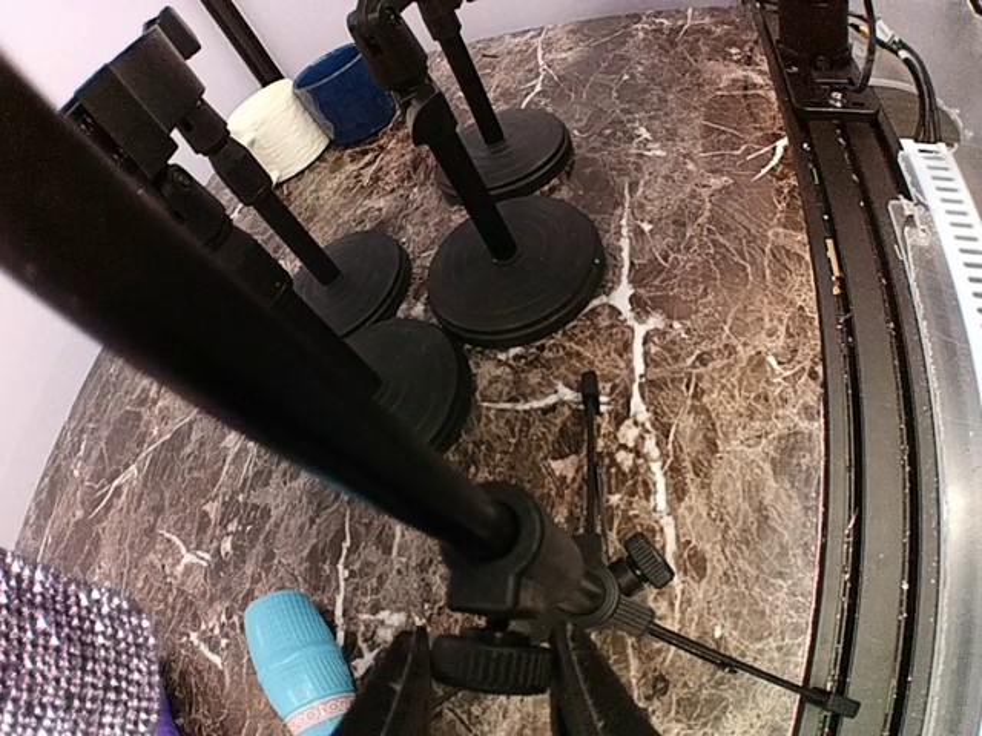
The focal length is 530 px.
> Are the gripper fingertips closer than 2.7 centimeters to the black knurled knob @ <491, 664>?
yes
